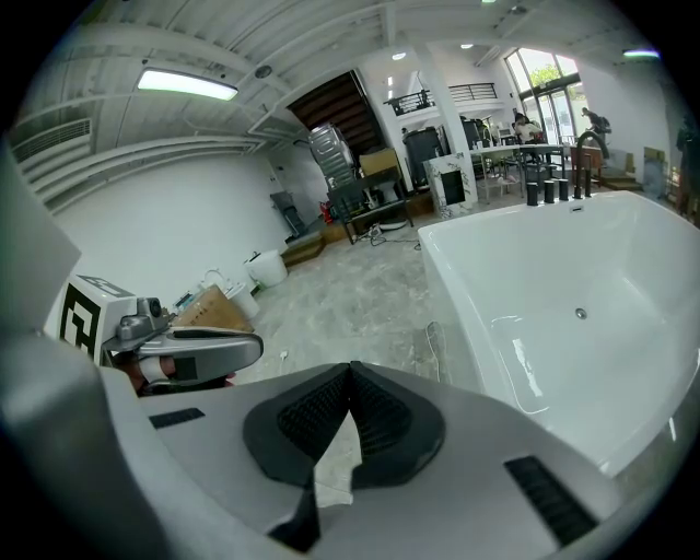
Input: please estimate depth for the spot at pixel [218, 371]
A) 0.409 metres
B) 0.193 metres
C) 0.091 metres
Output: C
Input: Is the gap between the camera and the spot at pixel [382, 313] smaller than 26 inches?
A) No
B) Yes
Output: A
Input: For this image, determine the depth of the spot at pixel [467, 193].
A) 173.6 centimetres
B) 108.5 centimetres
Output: A
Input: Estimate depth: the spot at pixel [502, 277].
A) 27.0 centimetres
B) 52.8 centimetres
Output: B
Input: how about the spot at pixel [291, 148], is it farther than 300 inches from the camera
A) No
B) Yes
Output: A
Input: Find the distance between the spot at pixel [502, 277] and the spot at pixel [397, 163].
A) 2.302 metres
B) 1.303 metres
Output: A
